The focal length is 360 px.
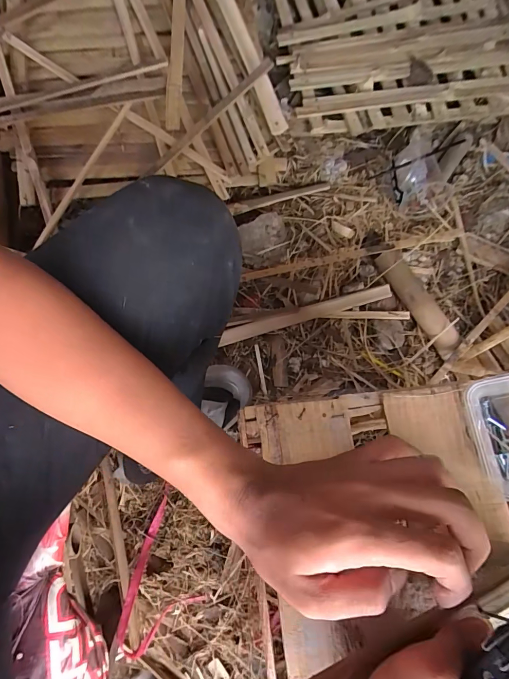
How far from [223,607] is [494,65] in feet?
4.033

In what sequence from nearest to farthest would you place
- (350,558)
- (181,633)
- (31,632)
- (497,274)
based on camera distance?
(350,558) < (31,632) < (181,633) < (497,274)

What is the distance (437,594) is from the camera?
0.587ft

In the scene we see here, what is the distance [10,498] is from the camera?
0.278 metres

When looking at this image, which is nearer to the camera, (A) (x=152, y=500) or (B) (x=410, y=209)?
(A) (x=152, y=500)

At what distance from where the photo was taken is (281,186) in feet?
2.713

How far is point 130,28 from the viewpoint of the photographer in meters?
0.779

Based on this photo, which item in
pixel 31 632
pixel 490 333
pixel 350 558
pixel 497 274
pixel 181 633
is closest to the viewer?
pixel 350 558

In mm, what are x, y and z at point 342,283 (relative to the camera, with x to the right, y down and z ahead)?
(173, -103, 778)

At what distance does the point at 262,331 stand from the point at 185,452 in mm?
516

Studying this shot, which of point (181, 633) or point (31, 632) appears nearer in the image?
point (31, 632)

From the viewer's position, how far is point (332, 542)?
0.581 feet

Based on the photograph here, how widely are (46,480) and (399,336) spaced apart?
2.204 ft

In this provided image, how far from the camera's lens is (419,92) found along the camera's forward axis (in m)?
0.870

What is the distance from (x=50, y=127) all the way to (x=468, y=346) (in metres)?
0.905

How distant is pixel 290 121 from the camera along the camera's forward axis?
83.1 cm

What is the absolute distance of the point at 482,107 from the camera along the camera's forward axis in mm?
893

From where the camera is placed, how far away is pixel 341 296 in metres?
0.761

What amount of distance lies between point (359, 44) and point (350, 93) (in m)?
0.148

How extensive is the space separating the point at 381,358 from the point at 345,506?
1.972 feet

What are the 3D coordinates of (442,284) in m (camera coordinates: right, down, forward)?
(0.379, -0.101, 0.803)

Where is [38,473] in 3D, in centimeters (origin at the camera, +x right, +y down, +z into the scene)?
(-19.1, 12.0, 28.8)

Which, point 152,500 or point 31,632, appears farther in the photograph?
point 152,500
